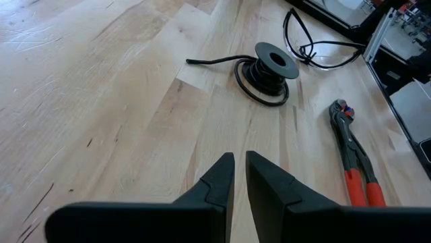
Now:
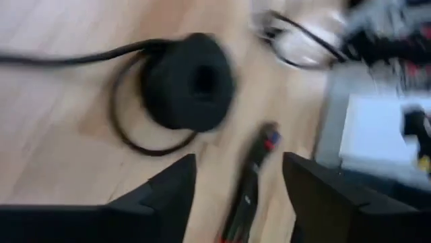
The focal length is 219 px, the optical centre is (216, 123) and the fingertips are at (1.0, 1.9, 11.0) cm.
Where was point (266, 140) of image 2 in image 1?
[340, 107]
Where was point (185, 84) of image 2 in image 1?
[267, 57]
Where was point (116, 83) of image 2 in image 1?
[236, 69]
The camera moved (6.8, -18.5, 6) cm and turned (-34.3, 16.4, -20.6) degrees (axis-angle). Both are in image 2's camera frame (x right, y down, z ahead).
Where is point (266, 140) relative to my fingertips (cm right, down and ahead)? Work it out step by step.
Match in image 1: (340, 107)
Lens distortion: small
Corrected for the turn = (340, 107) rotated by (34.3, -16.4, 20.6) degrees = (303, 7)
Parallax in y = 7 - 140 = -133 px
Pixels from centre = 7 - 123 = -116 px
Depth = (focal length * move down - pixels from centre * move ahead) / parallax = (219 * (-18.5) - (-116) * 6) / (-133) = (-4051.5 - (-696)) / (-133) = -3355.5 / (-133) = 25.2 cm
Right of the camera = (x - centre x) * depth / focal length = (266 - 216) * 25.2 / 219 = 5.8 cm
Down from the camera = (y - centre y) * depth / focal length = (140 - 123) * 25.2 / 219 = 2.0 cm
From the fingertips = (right, down, depth) - fingertips = (5.8, 2.0, 25.2) - (1.0, 1.9, 11.0) = (4.8, 0.1, 14.2) cm
Would closing now pinch that exact spot? no
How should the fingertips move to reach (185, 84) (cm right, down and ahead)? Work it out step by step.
Match in image 1: (267, 57)
Lens distortion: small
Corrected for the turn = (267, 57) rotated by (34.3, -16.4, 20.6) degrees = (269, -108)
Parallax in y = -108 - 84 = -192 px
Pixels from centre = -108 - 123 = -231 px
Depth = (focal length * move down - pixels from centre * move ahead) / parallax = (219 * (-18.5) - (-231) * 6) / (-192) = (-4051.5 - (-1386)) / (-192) = -2665.5 / (-192) = 13.9 cm
Right of the camera = (x - centre x) * depth / focal length = (185 - 216) * 13.9 / 219 = -2.0 cm
Down from the camera = (y - centre y) * depth / focal length = (84 - 123) * 13.9 / 219 = -2.5 cm
From the fingertips = (right, down, depth) - fingertips = (-2.0, -2.5, 13.9) - (1.0, 1.9, 11.0) = (-3.0, -4.4, 2.9) cm
Would closing now pinch that exact spot? no
